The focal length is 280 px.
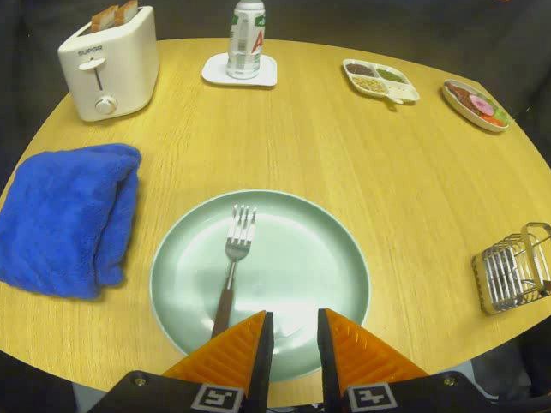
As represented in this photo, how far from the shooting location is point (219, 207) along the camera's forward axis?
0.27 m

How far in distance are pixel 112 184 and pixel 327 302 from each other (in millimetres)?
230

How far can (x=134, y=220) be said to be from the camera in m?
0.27

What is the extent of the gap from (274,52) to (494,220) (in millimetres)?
568

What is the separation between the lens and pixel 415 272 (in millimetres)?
269

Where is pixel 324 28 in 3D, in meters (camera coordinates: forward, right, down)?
(0.524, 0.106, -0.491)

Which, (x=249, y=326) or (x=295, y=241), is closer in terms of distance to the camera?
(x=249, y=326)

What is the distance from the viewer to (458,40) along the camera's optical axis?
1.644 feet

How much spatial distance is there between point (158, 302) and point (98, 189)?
12.0 cm

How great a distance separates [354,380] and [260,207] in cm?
21.6

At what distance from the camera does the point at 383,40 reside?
0.55 meters

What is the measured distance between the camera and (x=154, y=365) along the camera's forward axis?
0.19 meters

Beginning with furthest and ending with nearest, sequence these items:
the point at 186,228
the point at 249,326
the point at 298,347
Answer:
1. the point at 186,228
2. the point at 298,347
3. the point at 249,326

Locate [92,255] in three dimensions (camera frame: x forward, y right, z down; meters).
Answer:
(0.187, -0.152, 0.047)

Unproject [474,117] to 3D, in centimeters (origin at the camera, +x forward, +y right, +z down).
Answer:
(45.1, 42.4, -21.9)

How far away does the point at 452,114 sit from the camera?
0.47m

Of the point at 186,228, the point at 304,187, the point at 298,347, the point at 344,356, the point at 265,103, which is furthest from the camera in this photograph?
the point at 265,103

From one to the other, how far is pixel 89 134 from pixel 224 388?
0.41 metres

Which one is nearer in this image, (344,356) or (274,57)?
(344,356)

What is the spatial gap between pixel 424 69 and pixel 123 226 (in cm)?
78.4

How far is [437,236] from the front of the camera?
11.66 inches

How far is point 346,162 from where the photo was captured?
13.75 inches

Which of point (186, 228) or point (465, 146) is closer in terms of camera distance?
point (186, 228)
